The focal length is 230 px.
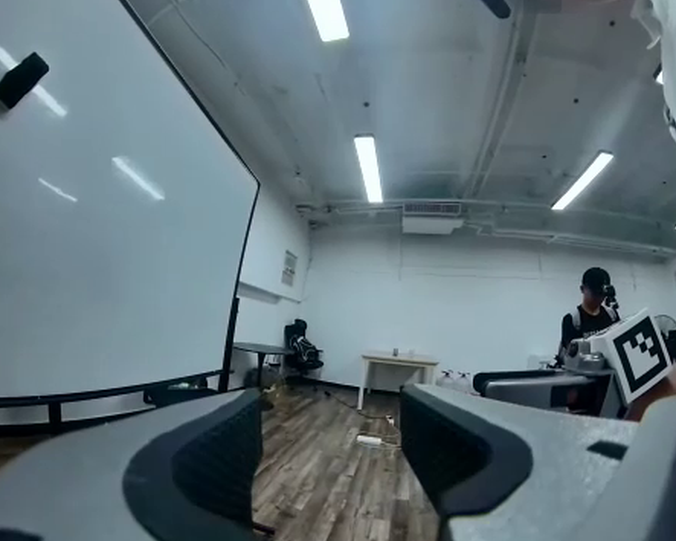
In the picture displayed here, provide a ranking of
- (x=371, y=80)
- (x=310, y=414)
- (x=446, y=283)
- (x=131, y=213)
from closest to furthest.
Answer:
1. (x=131, y=213)
2. (x=371, y=80)
3. (x=310, y=414)
4. (x=446, y=283)

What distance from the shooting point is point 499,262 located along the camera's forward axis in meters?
3.969

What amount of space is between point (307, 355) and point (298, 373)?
0.681 meters

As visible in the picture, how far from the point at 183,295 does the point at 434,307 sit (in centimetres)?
411.0

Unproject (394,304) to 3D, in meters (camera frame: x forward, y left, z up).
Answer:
(4.234, -1.058, -0.641)

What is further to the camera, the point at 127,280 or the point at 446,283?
the point at 446,283

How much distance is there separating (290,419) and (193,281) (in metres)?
2.395

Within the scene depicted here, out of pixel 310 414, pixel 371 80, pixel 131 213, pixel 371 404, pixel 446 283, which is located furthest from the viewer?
pixel 446 283

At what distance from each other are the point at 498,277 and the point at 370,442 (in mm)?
3684

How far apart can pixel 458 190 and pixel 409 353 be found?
2.919 meters

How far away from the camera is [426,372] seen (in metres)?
3.602

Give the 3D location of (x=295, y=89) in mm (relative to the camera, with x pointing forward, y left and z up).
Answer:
(2196, 468, 2031)

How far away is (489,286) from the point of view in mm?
3902

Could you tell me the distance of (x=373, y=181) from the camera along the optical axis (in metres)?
2.882

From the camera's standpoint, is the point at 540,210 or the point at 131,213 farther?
the point at 540,210

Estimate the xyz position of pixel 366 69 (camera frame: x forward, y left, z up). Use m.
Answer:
(1.944, -0.304, 2.063)

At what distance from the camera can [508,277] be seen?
3852 mm

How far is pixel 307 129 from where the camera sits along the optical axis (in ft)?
9.085

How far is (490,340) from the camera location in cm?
365.3

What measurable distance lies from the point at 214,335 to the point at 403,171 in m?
3.542

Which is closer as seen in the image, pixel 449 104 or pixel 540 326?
pixel 449 104

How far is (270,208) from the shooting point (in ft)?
11.285

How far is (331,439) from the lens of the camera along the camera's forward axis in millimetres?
2045
